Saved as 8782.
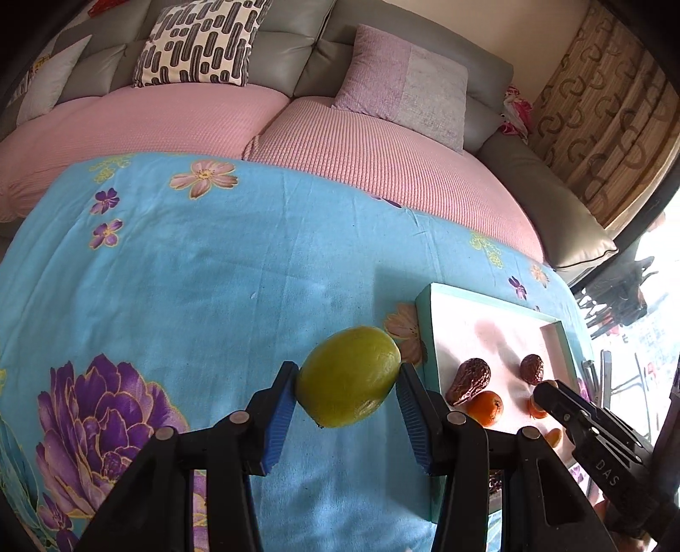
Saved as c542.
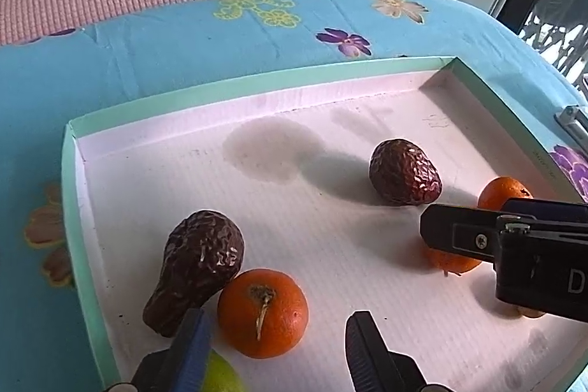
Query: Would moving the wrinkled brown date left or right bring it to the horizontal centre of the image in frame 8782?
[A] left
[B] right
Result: A
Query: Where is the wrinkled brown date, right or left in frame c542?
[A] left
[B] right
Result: A
